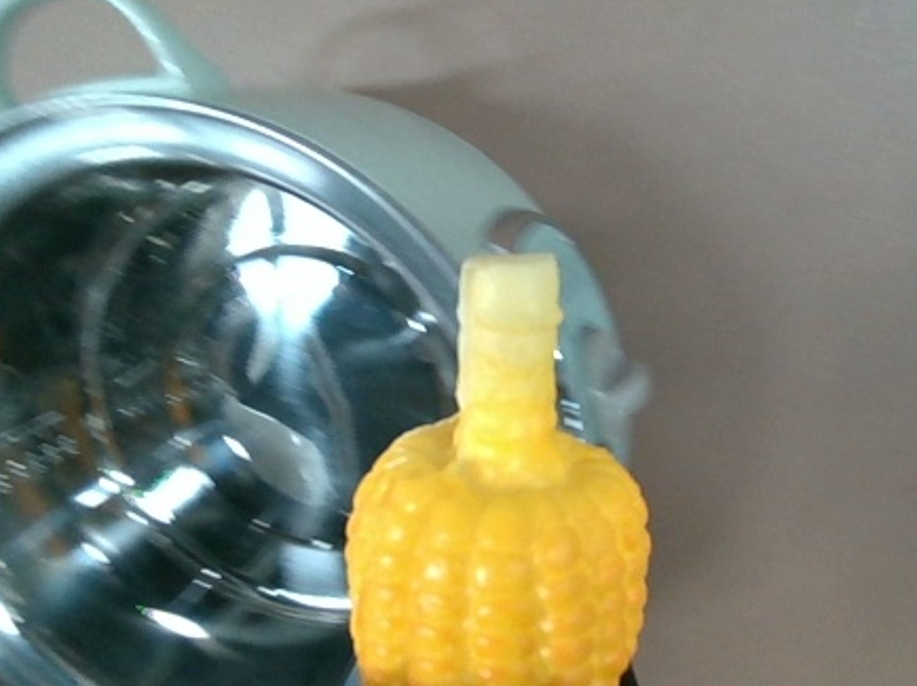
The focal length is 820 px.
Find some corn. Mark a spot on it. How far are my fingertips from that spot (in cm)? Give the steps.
Where the fingertips would meet: pixel (496, 663), depth ~ 16.4 cm
Corn: pixel (495, 530), depth ~ 11.5 cm
Ahead = object depth - fingertip depth = 11.5 - 16.4 = -4.9 cm
Right of the fingertips ~ 0.3 cm
Down from the fingertips ~ -3.7 cm
Total distance = sqrt(ahead**2 + right**2 + down**2) = sqrt((-4.9)**2 + 0.3**2 + (-3.7)**2) = 6.1 cm
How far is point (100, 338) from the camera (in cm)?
31.2
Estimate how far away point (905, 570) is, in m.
0.357
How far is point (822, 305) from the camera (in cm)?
33.0
